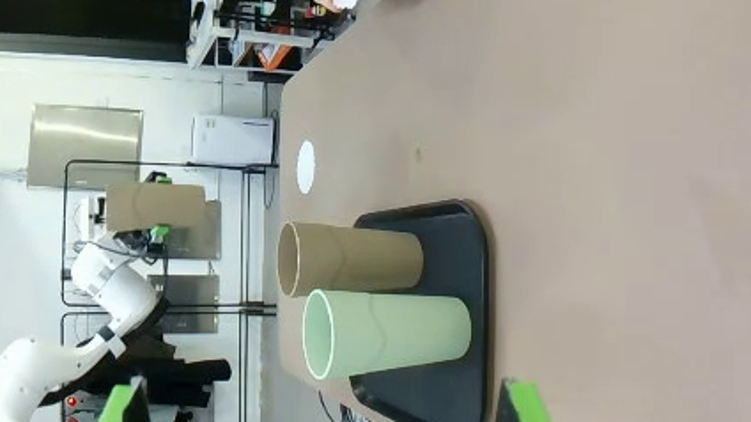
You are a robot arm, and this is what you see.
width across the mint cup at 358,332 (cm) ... 7.3
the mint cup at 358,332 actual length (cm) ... 17.2
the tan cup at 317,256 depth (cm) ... 68.2
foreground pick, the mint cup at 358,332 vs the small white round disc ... mint cup
